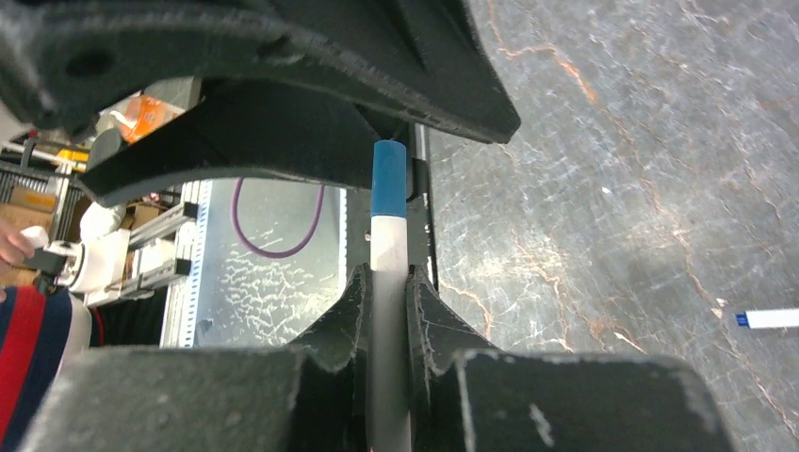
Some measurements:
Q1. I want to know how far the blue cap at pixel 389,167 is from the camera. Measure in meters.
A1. 0.151m

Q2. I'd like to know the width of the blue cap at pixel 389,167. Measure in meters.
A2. 0.012m

